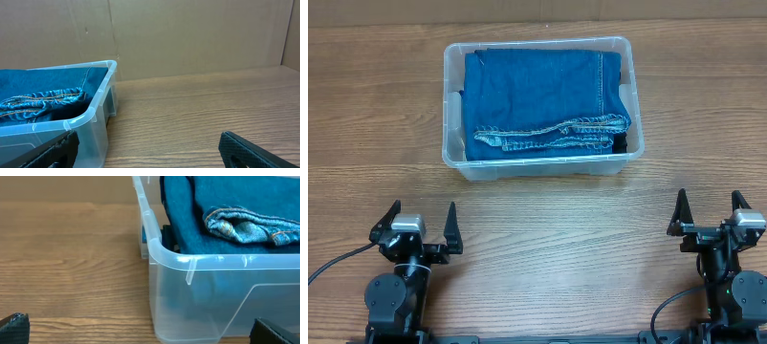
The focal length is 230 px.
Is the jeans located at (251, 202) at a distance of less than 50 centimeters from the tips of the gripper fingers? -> Yes
